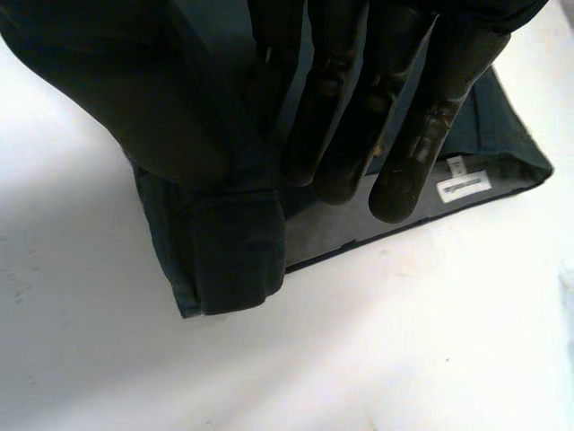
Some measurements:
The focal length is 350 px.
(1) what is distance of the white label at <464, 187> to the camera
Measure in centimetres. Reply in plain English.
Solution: The range from the camera to the white label at <464, 187> is 29.3 cm.
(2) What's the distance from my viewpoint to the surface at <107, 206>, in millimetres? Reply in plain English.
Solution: The distance between the lens and the surface at <107, 206> is 162 mm.
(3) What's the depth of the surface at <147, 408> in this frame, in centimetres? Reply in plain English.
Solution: From the lens, the surface at <147, 408> is about 14.9 cm away.
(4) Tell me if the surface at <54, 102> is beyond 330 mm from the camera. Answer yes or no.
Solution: no
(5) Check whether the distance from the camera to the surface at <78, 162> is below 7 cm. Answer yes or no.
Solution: no
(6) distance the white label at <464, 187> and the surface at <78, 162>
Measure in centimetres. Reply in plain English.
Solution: The vector from the white label at <464, 187> to the surface at <78, 162> has a length of 27.8 cm.
